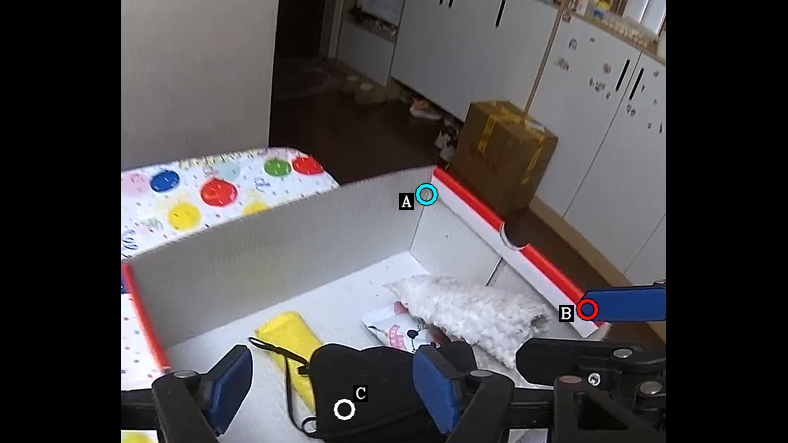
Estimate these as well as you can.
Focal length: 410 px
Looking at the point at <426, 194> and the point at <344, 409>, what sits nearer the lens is the point at <344, 409>.
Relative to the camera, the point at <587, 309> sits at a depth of 22.3 centimetres.
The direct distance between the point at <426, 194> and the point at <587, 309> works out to 21.0 centimetres.
